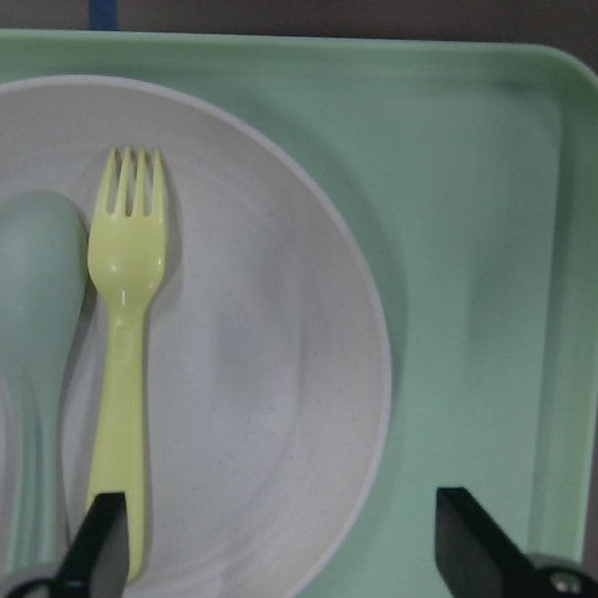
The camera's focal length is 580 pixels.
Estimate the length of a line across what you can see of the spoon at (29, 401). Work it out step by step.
Actual size ≈ 14.2 cm
Edges: (25, 568), (36, 191)
Size in the image = √((36 - 25)² + (568 - 191)²) = 377 px
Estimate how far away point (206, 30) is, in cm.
20.2
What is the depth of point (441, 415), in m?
0.219
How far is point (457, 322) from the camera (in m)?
0.216
